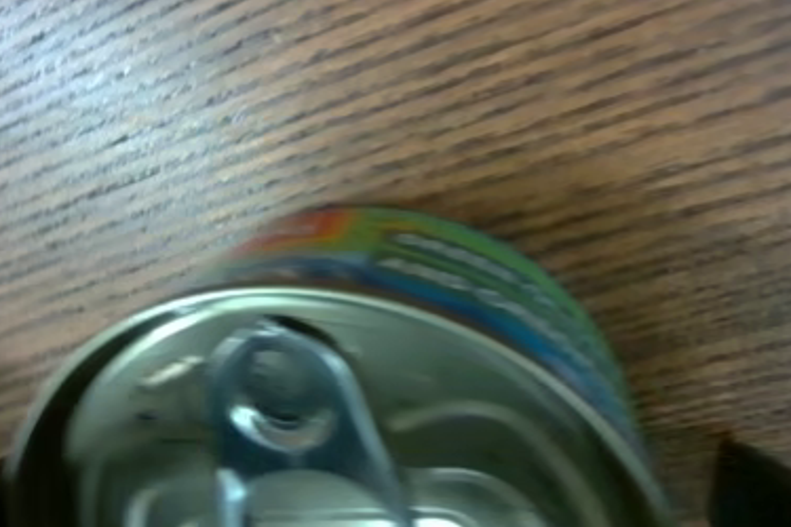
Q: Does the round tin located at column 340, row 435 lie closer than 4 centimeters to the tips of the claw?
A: Yes
